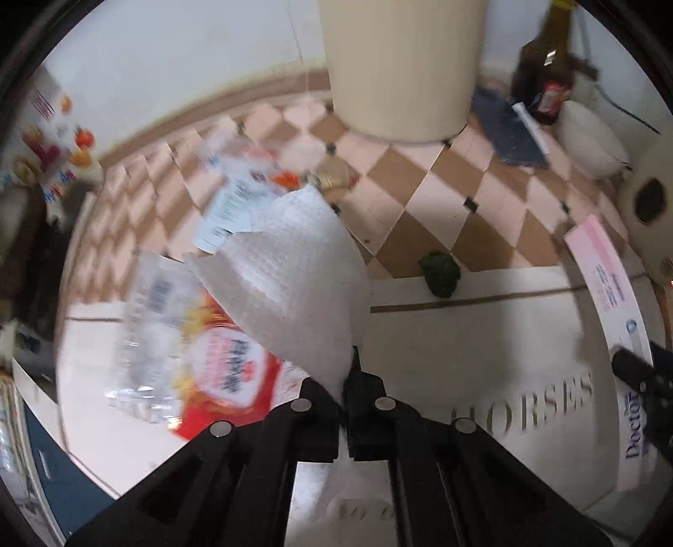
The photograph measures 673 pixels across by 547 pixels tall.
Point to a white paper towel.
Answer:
[295, 286]

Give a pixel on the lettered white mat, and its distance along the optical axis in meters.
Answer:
[484, 358], 0.172 meters

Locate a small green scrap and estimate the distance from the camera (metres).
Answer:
(440, 276), 0.188 metres

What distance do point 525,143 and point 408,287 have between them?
0.268m

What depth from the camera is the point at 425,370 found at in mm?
177

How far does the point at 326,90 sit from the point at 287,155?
158mm

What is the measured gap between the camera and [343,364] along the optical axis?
107 mm

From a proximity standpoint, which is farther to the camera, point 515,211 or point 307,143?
point 307,143

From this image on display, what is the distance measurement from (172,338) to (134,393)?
93mm

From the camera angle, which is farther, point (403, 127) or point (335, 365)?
point (403, 127)

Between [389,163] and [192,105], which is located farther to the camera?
[192,105]

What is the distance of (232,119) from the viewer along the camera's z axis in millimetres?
325

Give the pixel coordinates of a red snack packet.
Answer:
(227, 379)

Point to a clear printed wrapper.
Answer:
[156,320]

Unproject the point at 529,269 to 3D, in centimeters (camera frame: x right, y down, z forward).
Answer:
(17.2, -1.5, 18.8)

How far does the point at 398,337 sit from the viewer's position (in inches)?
7.41

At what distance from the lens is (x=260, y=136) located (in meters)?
0.295

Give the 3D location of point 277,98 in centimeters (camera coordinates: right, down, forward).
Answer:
(-9.8, -29.9, 32.4)

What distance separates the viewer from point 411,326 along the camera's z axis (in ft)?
0.622

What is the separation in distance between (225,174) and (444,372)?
317mm

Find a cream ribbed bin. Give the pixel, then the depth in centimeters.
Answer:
(400, 67), 17.1 centimeters

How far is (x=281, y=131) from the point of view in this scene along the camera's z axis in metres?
0.290

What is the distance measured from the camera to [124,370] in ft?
0.688
